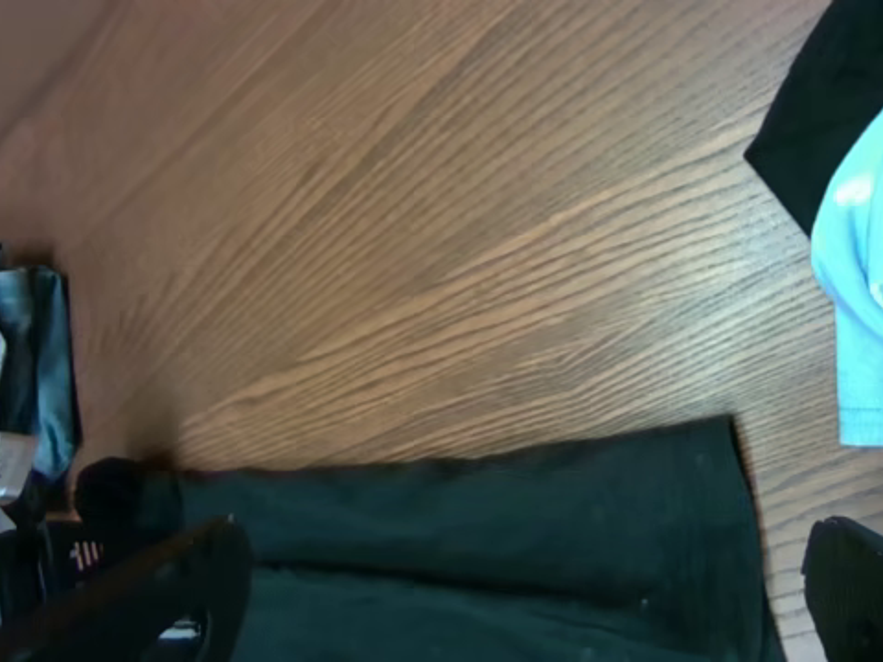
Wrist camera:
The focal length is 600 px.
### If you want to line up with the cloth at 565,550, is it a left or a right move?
Right

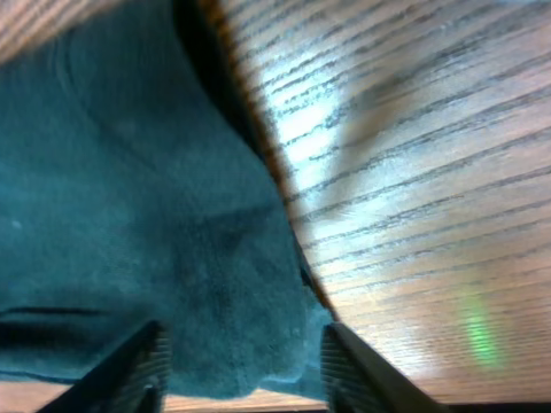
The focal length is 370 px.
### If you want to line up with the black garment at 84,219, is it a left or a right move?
Left

